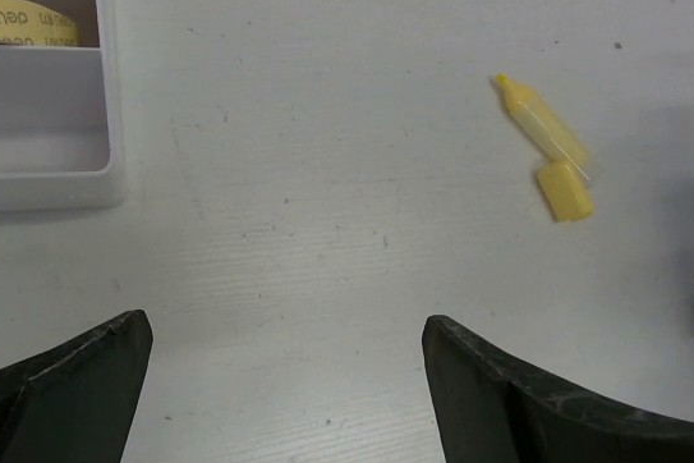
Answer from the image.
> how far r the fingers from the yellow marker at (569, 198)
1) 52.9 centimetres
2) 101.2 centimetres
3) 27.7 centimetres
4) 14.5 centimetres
3
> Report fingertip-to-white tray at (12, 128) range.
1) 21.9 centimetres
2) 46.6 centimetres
1
